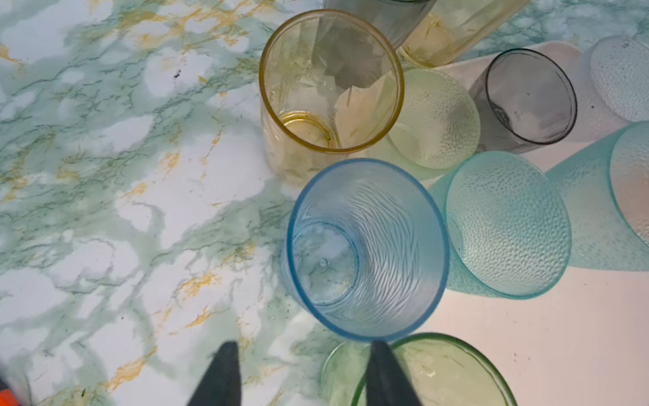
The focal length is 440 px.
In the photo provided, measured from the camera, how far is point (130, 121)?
1.158 ft

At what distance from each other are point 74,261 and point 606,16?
1.811 feet

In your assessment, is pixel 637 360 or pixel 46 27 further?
pixel 637 360

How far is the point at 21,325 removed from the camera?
318 mm

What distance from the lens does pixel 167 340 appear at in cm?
33.5

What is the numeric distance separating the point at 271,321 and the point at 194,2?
0.873 feet

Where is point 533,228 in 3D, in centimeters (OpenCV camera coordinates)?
(12.1, 1.1, 27.3)

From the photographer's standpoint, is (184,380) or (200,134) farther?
(200,134)

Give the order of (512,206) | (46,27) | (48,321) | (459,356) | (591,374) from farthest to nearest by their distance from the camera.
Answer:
1. (591,374)
2. (46,27)
3. (48,321)
4. (512,206)
5. (459,356)

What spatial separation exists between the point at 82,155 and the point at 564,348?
1.330 ft

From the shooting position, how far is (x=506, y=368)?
14.77 inches

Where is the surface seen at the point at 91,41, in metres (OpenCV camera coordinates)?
(-0.203, -0.131, 0.357)

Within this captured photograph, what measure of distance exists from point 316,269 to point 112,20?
26.8 centimetres

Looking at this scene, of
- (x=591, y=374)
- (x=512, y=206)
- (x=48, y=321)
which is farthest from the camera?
(x=591, y=374)

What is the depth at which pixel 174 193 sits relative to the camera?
0.35 meters

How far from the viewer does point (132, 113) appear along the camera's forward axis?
1.162 feet

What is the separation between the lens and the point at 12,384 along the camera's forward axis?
1.027 ft

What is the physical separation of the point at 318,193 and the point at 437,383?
4.07 inches

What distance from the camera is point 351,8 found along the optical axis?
0.28 metres

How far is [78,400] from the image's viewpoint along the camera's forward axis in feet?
1.05

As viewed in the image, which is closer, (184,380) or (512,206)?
(512,206)

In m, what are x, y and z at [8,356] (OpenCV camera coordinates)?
(-0.215, 0.094, 0.315)

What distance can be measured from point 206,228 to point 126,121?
0.349 feet
